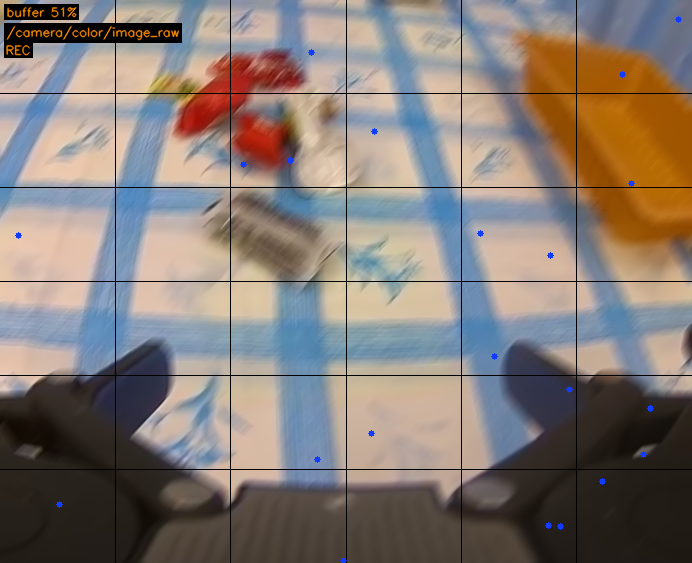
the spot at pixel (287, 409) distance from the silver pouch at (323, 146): 209 mm.
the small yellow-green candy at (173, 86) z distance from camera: 427 mm.
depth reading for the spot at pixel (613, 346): 340 mm.
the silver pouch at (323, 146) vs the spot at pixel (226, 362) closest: The spot at pixel (226, 362).
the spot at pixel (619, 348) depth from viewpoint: 339 mm.
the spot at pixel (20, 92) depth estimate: 406 mm.
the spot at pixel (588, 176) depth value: 427 mm.
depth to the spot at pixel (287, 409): 284 mm.
